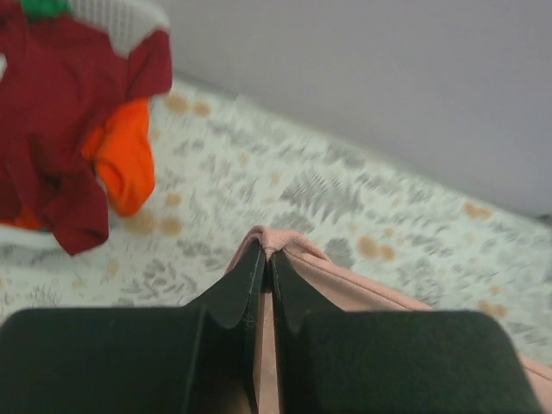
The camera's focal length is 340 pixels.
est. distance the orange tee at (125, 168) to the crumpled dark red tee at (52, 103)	8.9 centimetres
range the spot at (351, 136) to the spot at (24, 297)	55.5 centimetres
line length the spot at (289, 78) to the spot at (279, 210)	21.0 centimetres
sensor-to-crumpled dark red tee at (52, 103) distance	32.3 centimetres
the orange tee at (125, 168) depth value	34.9 centimetres
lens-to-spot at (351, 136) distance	63.7 centimetres
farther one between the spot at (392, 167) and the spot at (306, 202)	The spot at (392, 167)
